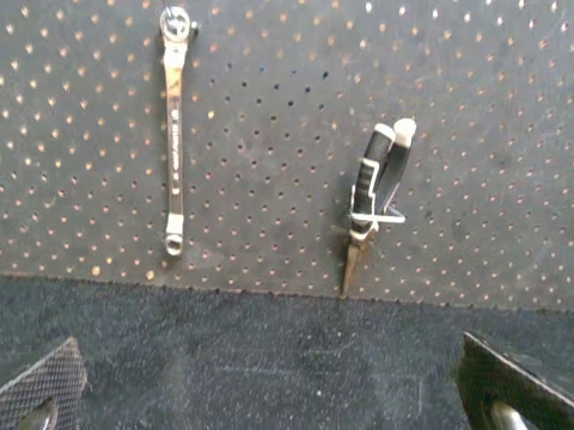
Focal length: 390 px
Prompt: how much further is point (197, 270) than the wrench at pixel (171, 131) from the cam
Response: 5.6 centimetres

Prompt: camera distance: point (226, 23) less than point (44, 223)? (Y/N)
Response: Y

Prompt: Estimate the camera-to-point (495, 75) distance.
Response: 31.9 centimetres

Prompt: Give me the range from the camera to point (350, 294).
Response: 39.3 centimetres

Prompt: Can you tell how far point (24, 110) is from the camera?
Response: 30.4 centimetres

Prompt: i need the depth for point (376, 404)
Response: 28.7 centimetres

